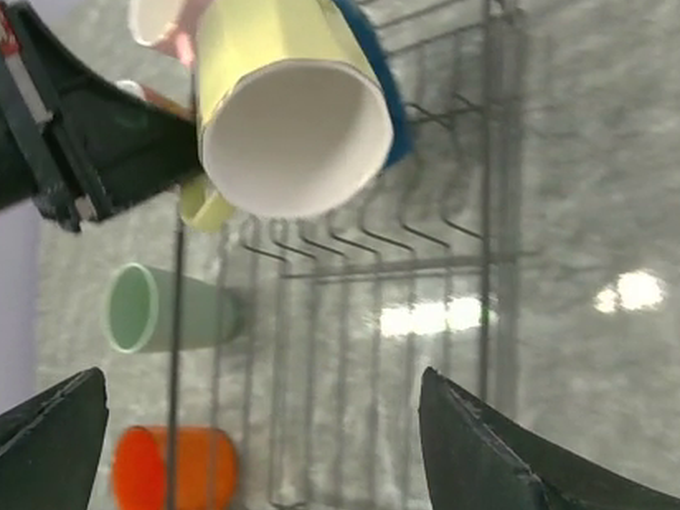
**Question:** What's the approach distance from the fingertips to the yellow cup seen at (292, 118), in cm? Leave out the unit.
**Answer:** 15.1

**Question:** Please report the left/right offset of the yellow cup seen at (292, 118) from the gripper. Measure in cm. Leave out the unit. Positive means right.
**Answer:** 0.9

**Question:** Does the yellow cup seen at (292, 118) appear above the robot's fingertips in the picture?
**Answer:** yes

